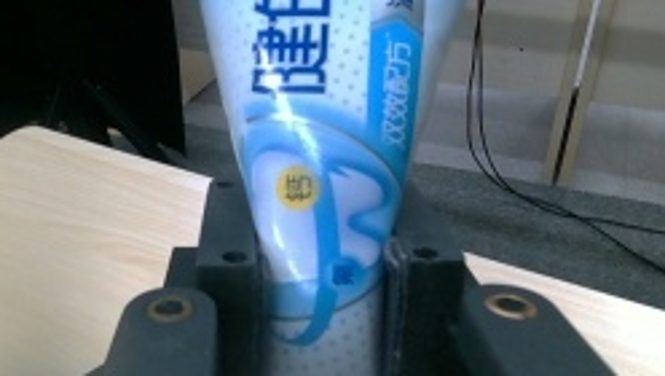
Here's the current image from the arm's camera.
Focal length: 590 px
Q1. how far away is the spot at x=290, y=116 from the camera in this shot
In mm, please. Tell me briefly.
A1. That's 81 millimeters.

Q2. What depth would a depth sensor at the camera report for the spot at x=14, y=106? In mm, please. Tell me briefly.
A2. The camera is 1181 millimeters from the spot at x=14, y=106.

Q3. From the camera's point of view, which is nearer: the spot at x=505, y=1 or the spot at x=357, y=369? Tell me briefly.
A3. The closer one is the spot at x=357, y=369.

Q4. From this vantage point, how far off is the spot at x=49, y=208? In mm, please. Tell me briefly.
A4. That's 487 millimeters.

